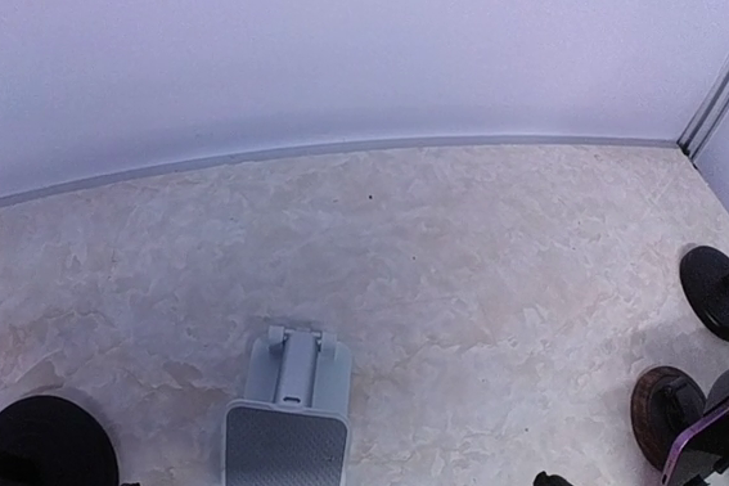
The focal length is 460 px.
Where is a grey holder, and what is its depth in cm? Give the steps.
Position in the image: (286, 430)
Edges: (224, 440), (347, 453)
Size in the image = sqrt((347 - 224)**2 + (453 - 440)**2) = 124 px
Physical size ~ 6.2 cm
Distance = focal length * physical size / size in the image = 460 * 6.2 / 124 = 23.0 cm
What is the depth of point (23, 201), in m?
0.380
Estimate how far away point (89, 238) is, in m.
0.350
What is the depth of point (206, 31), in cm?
32.2
